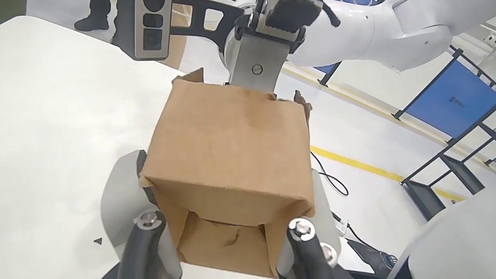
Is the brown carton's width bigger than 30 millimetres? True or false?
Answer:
true
